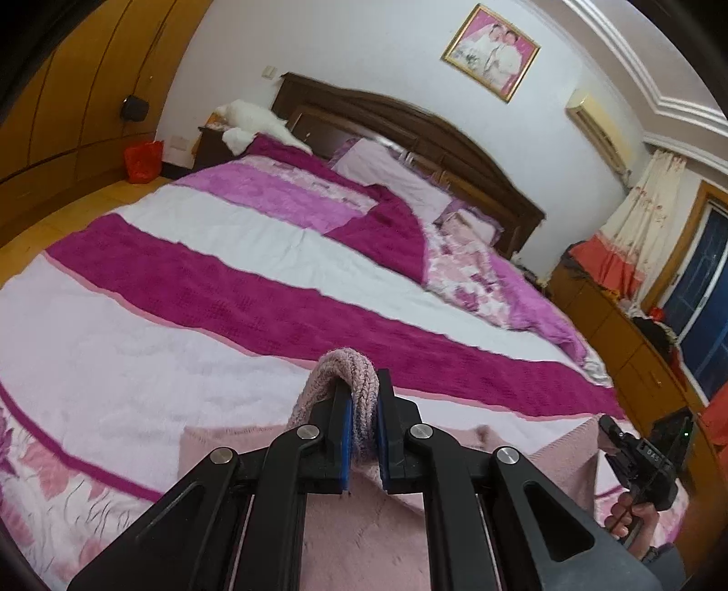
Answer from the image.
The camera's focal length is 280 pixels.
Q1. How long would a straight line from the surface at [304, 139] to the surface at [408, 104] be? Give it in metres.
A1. Approximately 0.69 m.

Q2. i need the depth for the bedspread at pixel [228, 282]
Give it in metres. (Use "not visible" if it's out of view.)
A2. Approximately 0.39 m.

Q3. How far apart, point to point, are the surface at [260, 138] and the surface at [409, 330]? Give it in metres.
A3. Approximately 1.33 m.

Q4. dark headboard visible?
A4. Yes.

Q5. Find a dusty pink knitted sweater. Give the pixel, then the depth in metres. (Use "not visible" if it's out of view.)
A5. [364, 528], 0.18 m

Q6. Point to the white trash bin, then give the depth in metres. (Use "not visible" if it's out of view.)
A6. not visible

